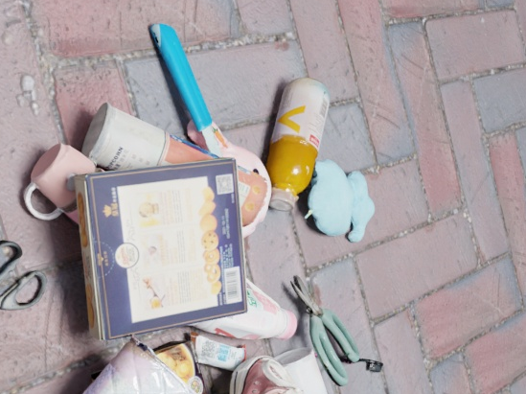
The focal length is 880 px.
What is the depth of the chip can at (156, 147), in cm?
103.4
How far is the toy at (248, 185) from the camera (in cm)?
113.0
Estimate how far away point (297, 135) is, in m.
1.18
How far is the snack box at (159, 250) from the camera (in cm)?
97.3
